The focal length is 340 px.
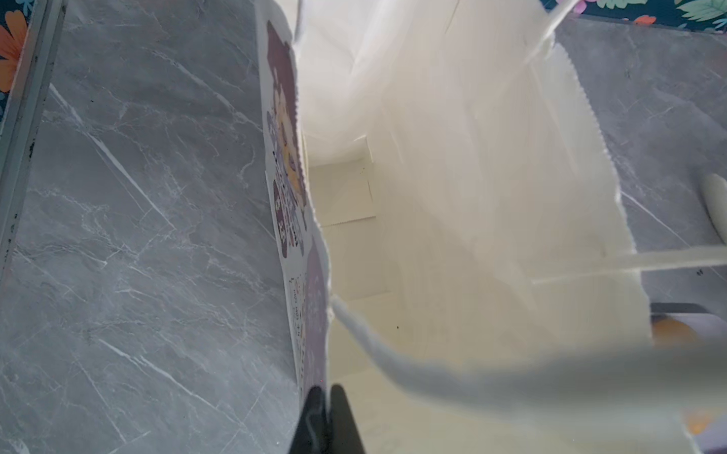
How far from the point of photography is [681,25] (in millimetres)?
578

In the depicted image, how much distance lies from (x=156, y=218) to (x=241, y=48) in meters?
0.210

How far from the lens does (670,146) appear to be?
498 mm

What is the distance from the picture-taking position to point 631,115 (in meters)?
0.495

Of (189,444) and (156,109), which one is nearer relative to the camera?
(189,444)

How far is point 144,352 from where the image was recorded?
0.301 metres

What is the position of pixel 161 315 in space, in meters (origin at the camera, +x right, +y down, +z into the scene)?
(-0.193, 0.079, 0.310)

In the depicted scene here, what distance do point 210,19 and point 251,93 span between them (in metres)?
0.107

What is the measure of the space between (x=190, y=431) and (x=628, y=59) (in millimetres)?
697

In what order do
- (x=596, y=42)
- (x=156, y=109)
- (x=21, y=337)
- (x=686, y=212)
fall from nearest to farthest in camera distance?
1. (x=21, y=337)
2. (x=156, y=109)
3. (x=686, y=212)
4. (x=596, y=42)

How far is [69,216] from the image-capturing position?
0.307m

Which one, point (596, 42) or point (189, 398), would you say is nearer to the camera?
point (189, 398)

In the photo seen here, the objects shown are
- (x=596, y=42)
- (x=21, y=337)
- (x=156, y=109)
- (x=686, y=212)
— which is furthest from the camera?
(x=596, y=42)

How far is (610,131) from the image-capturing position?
18.90 inches

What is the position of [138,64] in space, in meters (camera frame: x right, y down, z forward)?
(-0.255, -0.173, 0.353)

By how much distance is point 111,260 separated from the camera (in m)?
0.309

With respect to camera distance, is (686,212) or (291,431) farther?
(686,212)

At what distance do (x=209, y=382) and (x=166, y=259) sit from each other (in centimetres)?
11.7

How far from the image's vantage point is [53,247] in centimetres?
29.9

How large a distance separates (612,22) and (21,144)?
0.779m

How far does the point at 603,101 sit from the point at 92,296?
647 millimetres

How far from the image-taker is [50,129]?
31.8 cm

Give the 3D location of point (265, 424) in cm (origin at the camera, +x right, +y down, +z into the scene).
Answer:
(-9.2, 17.1, 31.5)
